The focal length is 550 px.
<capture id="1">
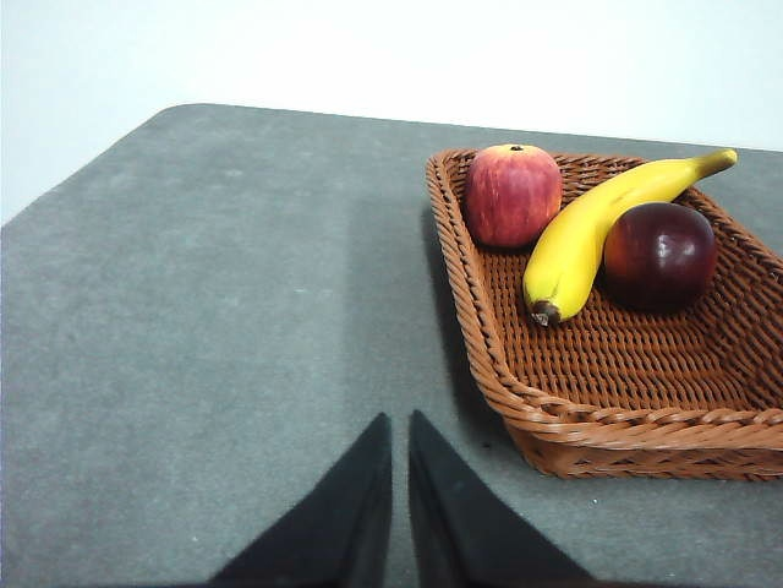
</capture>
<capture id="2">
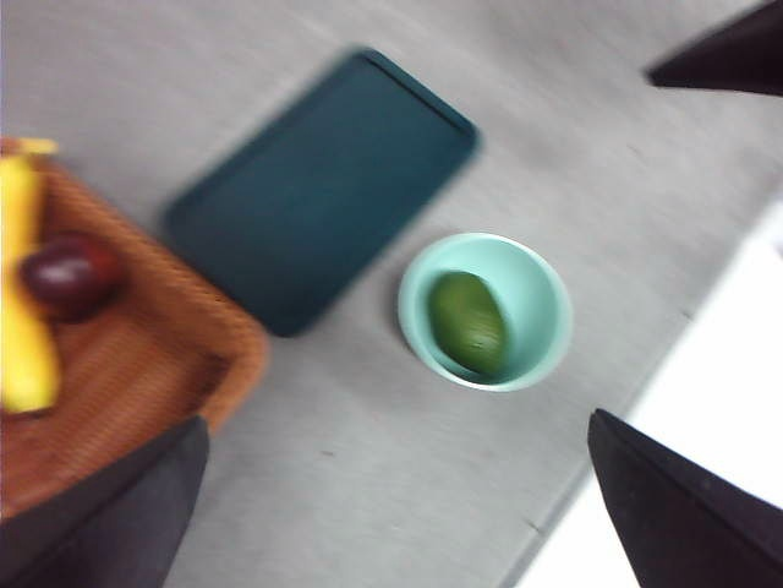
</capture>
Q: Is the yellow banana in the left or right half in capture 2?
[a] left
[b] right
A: [a]
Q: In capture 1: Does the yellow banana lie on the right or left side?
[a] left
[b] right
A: [b]
